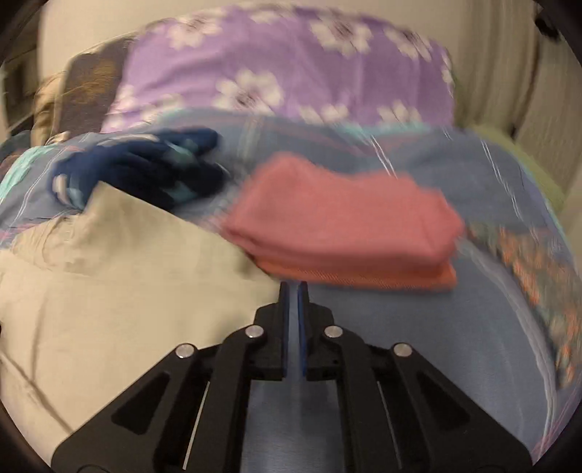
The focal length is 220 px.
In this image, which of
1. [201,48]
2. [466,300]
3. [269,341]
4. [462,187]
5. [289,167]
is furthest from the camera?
[201,48]

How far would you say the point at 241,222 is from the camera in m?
0.157

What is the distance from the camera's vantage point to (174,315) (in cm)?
12.6

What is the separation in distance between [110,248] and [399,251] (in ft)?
0.813

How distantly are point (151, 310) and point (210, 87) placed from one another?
0.785m

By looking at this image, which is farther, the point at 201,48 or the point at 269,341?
the point at 201,48

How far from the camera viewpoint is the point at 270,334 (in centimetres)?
8.3

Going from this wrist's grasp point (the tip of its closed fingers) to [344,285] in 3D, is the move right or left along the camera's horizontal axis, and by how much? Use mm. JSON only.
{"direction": "right", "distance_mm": 39}

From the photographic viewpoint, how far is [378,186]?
0.234 m

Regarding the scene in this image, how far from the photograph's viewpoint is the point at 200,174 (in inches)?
11.28

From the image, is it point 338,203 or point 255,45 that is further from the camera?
point 255,45

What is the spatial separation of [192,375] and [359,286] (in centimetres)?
13.6

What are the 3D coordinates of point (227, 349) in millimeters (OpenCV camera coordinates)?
(-23, 42, 68)

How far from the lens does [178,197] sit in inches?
9.66

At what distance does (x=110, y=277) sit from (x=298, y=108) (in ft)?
2.382

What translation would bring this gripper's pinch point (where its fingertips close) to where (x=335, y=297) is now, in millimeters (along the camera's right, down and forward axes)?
(31, 13, 29)

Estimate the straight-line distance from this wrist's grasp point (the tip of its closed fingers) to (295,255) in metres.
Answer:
0.033

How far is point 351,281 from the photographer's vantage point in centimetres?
16.2

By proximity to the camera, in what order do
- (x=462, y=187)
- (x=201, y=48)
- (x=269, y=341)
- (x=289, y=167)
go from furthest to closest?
(x=201, y=48)
(x=462, y=187)
(x=289, y=167)
(x=269, y=341)

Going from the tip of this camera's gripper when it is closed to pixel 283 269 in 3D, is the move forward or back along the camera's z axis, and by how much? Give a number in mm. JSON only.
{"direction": "forward", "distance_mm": 35}

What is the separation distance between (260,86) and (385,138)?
0.465m

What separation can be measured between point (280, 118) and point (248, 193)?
0.399m

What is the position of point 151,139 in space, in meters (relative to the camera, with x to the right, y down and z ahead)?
(-0.176, -0.114, 0.221)

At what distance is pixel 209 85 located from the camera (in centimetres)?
63.6

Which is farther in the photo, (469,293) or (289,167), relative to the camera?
(289,167)

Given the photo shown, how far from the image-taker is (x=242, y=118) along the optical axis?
0.463 m

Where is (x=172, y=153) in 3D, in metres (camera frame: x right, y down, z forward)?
(-0.140, -0.090, 0.224)
